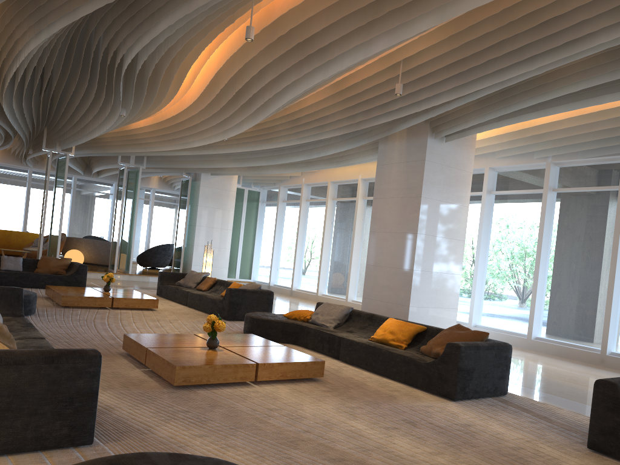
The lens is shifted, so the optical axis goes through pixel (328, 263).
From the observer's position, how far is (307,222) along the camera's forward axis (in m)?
16.6

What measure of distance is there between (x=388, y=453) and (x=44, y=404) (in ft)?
7.11

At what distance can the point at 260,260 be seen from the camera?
18.8 m

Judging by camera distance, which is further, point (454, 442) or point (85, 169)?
point (85, 169)

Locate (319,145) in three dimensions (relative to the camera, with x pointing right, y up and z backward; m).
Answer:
(-0.18, 2.54, -11.52)

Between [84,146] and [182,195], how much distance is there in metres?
3.39

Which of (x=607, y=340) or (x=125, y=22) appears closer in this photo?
(x=125, y=22)

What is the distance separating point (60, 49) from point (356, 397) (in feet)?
26.7

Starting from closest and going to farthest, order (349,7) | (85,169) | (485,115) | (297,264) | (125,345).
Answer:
1. (349,7)
2. (125,345)
3. (485,115)
4. (297,264)
5. (85,169)

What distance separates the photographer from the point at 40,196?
21003 mm

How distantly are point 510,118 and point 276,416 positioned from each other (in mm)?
5716

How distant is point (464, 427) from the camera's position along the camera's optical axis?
14.7 ft

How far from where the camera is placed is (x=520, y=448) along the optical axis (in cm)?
408

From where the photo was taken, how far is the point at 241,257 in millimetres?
18352

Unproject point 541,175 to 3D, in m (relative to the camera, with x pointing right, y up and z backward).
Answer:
(4.08, 1.68, -10.27)

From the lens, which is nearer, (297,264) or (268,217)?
(297,264)

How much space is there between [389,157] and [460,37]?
3.84m

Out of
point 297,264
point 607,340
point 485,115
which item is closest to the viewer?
point 485,115

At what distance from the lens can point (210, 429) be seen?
3761mm

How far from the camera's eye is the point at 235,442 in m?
3.57

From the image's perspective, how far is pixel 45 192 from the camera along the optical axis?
49.5ft

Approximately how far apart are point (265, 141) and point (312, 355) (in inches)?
235

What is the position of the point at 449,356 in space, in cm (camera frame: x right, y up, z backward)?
(121, -93, -536)
